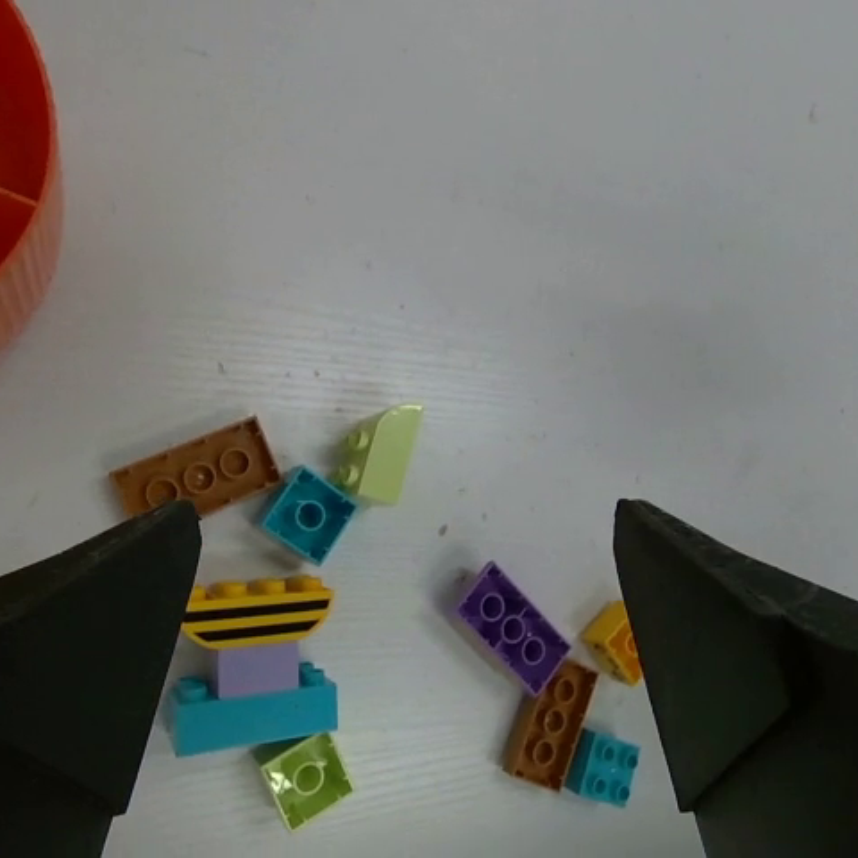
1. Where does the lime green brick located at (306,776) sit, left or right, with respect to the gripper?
left
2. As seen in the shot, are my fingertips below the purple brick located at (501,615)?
no
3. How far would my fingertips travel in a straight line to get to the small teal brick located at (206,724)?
approx. 0.168 m
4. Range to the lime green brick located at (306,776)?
approx. 0.291 m
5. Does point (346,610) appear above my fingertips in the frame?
no
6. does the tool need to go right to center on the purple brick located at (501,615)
yes
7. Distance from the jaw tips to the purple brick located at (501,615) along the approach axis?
approx. 0.063 m
